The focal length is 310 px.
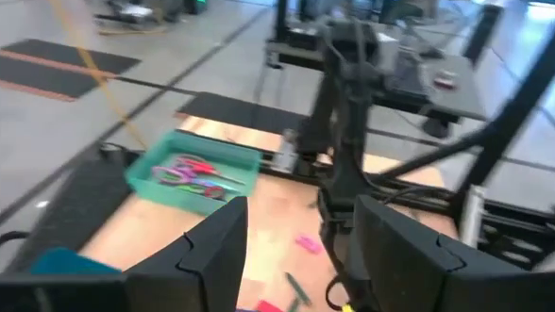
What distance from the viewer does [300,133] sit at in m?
0.713

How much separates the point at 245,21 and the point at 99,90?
296.9 cm

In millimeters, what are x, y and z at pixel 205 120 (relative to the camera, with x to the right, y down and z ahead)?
(-226, -112, 957)

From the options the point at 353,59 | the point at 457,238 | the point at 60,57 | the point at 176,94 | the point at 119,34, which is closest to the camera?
the point at 353,59

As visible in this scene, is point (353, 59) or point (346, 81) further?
point (353, 59)

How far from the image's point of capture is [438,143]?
8.545ft

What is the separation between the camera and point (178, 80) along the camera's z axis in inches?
124.28

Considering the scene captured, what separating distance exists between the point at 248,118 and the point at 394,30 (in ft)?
4.927

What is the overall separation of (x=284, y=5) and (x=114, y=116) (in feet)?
6.507

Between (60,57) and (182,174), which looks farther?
(60,57)

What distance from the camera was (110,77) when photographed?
10.038 ft

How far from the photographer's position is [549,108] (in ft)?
11.173

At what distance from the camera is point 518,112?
545 mm

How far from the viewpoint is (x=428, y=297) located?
65 millimetres

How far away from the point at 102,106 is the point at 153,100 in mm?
423

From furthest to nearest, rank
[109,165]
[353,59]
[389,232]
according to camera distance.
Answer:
[109,165] > [353,59] > [389,232]

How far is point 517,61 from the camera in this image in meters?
3.852

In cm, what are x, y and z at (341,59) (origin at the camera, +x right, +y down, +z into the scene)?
(9.1, -13.7, 43.5)

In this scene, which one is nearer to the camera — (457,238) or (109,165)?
(457,238)

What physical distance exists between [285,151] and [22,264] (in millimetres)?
789

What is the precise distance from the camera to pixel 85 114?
2.498 metres

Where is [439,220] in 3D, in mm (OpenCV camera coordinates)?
(380, 151, 714)

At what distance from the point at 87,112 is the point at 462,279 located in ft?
9.787
